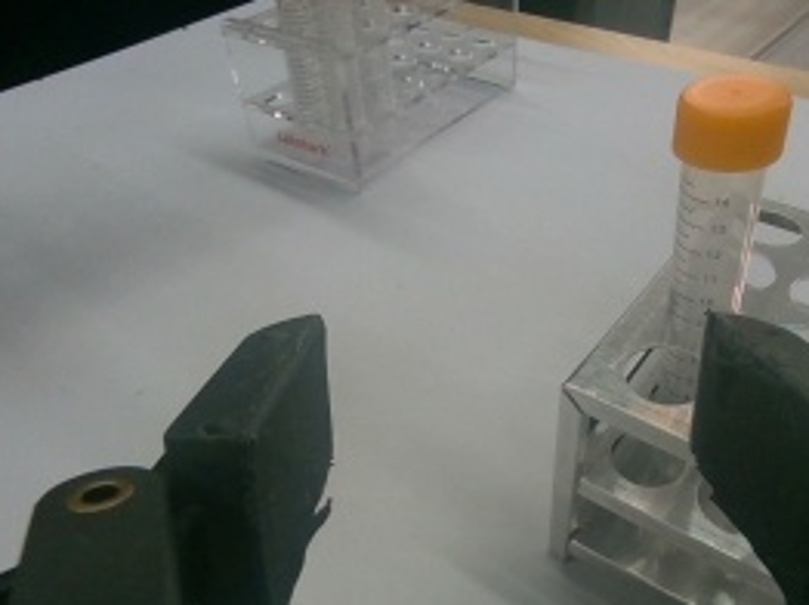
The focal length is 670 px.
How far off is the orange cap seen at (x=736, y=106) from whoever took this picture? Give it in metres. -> About 0.123m.
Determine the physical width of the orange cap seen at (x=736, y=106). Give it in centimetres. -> About 2.0cm.
